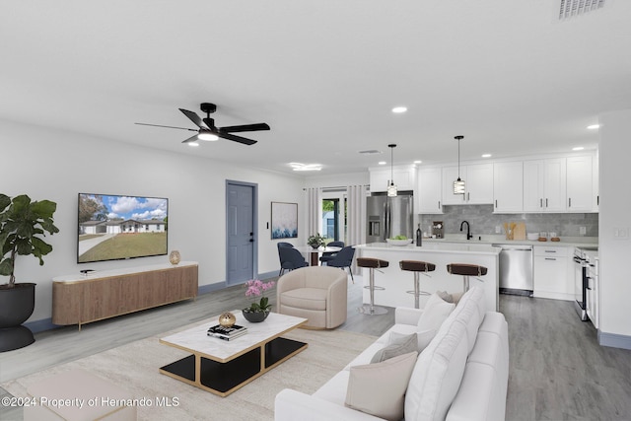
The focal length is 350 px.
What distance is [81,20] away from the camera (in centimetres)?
209

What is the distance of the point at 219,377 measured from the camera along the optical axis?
304cm

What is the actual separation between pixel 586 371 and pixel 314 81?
3594 millimetres

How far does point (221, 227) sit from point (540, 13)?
241 inches

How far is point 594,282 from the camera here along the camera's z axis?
4289 millimetres

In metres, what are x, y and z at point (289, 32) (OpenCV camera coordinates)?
(-0.16, -1.11, 2.21)

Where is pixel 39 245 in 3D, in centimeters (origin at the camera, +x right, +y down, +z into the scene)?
(-310, 40, 399)

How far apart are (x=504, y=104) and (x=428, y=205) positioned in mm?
4002

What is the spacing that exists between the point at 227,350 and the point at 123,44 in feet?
7.73

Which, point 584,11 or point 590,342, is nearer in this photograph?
point 584,11

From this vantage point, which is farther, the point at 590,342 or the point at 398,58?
the point at 590,342

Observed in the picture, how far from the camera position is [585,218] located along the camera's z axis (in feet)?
20.8

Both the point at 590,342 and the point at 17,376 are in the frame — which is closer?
the point at 17,376

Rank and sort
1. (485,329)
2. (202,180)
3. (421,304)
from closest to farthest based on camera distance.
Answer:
(485,329)
(421,304)
(202,180)

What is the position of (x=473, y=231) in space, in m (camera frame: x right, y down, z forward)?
(3.22, 0.42, 7.22)

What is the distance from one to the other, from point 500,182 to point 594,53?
14.7 feet

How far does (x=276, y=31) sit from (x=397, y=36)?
2.53 ft

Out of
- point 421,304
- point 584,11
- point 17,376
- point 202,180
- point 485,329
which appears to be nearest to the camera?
point 584,11

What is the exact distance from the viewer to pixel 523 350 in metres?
3.77

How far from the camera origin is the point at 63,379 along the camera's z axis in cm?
227

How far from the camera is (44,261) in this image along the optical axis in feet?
14.7

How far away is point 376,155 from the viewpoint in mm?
6367

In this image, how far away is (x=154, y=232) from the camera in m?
5.75
